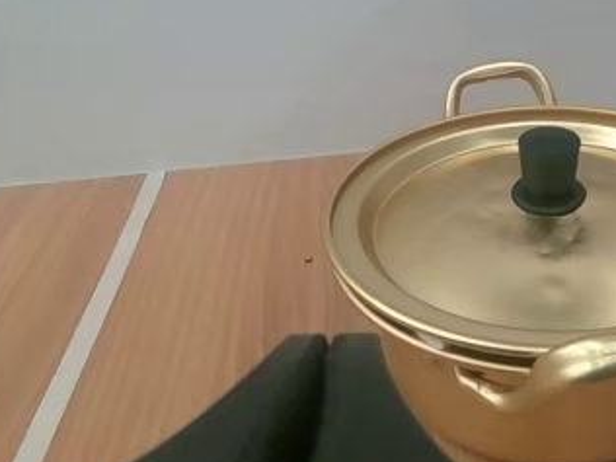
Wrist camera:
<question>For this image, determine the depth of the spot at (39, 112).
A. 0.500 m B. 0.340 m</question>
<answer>A</answer>
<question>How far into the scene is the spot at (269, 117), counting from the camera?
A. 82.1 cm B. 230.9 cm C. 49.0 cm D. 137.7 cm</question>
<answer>C</answer>
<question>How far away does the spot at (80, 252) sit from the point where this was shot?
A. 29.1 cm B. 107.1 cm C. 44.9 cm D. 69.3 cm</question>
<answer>C</answer>
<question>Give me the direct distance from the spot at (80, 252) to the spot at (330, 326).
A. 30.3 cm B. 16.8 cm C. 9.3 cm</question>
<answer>B</answer>
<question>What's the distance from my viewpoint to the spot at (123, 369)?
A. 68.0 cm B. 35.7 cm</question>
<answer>B</answer>
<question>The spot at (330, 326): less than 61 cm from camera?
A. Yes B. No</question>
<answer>A</answer>
